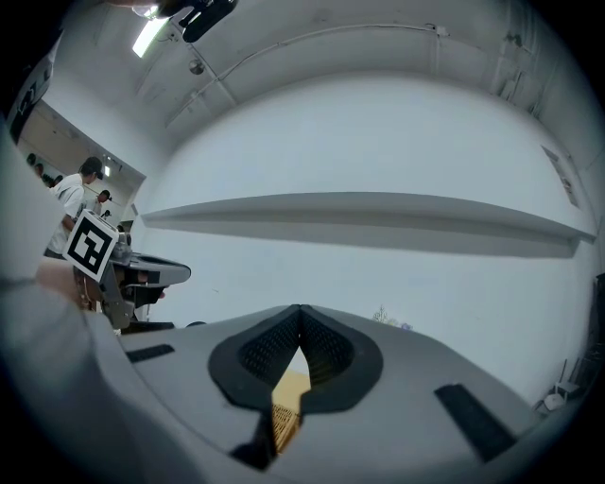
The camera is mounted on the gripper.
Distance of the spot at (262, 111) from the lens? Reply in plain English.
From where the picture was taken, the spot at (262, 111) is about 101.3 cm away.
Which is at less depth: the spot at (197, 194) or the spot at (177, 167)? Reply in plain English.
Depth-wise, of the spot at (197, 194) and the spot at (177, 167), the nearer is the spot at (197, 194).
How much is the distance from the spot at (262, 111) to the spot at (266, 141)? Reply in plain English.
distance from the spot at (262, 111) to the spot at (266, 141) is roughly 62.0 cm
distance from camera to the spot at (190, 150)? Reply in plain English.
The depth of the spot at (190, 150) is 137.2 cm.
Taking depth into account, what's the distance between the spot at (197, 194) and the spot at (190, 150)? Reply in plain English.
In the real scene, the spot at (197, 194) and the spot at (190, 150) are separated by 117.9 cm, point to point.
